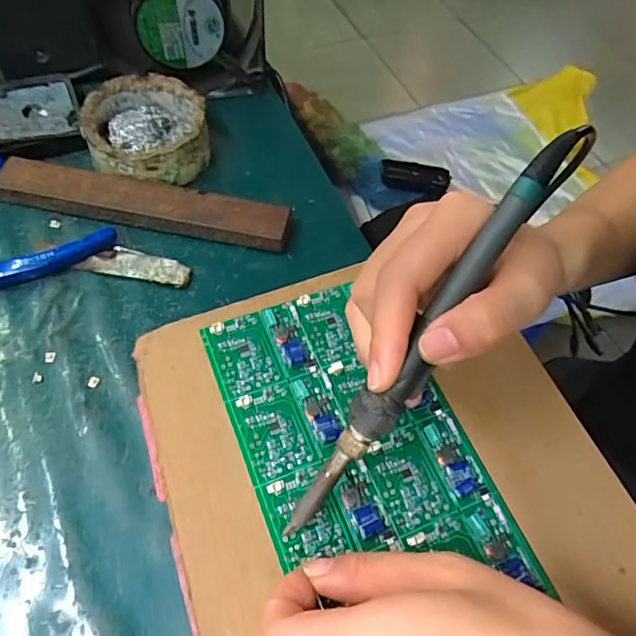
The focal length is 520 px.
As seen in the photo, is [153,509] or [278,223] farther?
[278,223]

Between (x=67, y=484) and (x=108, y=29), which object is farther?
(x=108, y=29)

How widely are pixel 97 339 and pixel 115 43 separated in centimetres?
25.1

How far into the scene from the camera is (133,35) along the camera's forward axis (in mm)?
405

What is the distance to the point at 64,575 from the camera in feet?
0.81

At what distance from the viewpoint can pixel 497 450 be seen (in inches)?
10.86

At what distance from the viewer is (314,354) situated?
11.09 inches

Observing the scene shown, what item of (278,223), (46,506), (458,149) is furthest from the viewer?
(458,149)

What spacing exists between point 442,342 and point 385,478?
3.33 inches

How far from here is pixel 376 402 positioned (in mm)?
211

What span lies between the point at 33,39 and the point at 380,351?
1.298 ft

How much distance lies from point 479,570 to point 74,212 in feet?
1.07

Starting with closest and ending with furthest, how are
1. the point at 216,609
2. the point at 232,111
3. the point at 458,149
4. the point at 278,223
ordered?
the point at 216,609 < the point at 278,223 < the point at 232,111 < the point at 458,149

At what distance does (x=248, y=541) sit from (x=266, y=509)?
0.02 metres

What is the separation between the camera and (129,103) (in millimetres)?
402

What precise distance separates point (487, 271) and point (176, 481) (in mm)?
175

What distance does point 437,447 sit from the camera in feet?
0.85

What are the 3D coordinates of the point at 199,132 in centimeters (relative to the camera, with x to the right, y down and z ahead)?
(-8.3, -13.0, 36.6)

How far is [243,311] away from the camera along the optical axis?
0.31 meters

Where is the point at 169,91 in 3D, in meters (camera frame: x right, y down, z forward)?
(-0.112, -0.171, 0.395)

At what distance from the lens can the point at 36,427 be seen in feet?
0.92

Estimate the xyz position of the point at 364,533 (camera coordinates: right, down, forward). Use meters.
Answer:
(0.021, 0.096, 0.232)

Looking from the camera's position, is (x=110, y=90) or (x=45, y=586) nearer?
(x=45, y=586)
